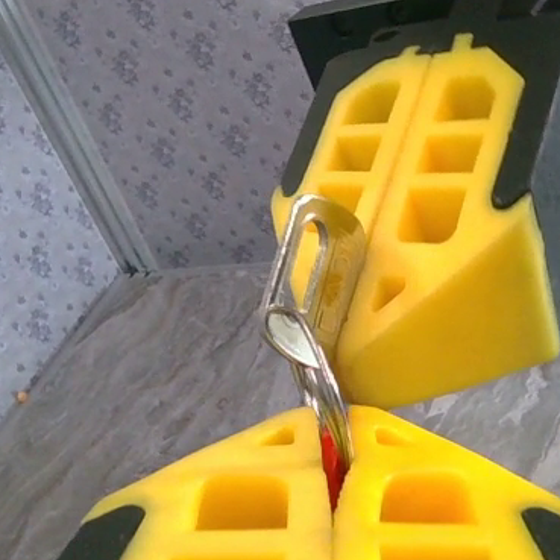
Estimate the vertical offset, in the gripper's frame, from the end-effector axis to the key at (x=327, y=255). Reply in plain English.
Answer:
Move 1.0 inches up.
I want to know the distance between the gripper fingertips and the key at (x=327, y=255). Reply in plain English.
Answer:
My estimate: 1.2 inches.
